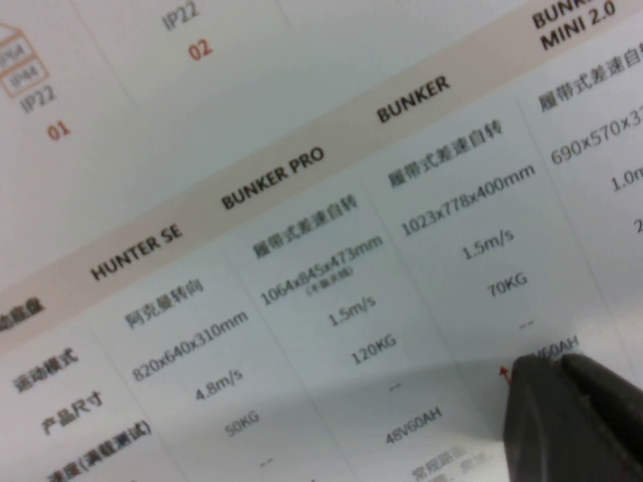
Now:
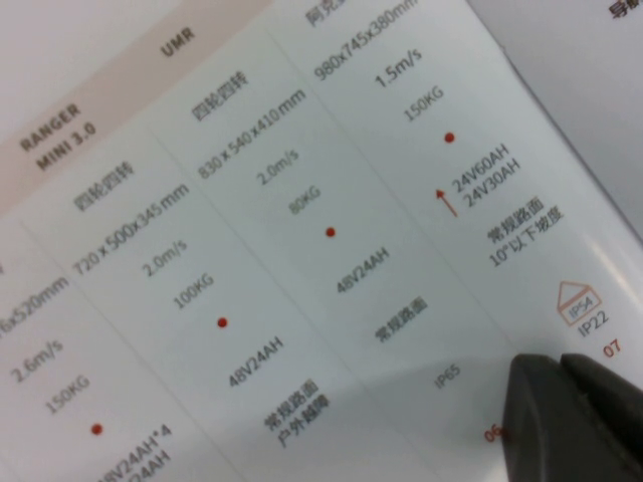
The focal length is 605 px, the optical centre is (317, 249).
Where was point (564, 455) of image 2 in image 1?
on the gripper
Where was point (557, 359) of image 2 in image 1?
on the gripper
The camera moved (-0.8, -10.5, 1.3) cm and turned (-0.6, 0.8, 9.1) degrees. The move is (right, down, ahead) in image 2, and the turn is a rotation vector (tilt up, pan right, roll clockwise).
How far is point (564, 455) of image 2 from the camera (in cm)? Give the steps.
In image 1: it moves with the camera, so can't triangulate
Estimated depth ≈ 7.8 cm
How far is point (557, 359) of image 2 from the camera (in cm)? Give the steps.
In image 1: it moves with the camera, so can't triangulate
Estimated depth ≈ 11.9 cm
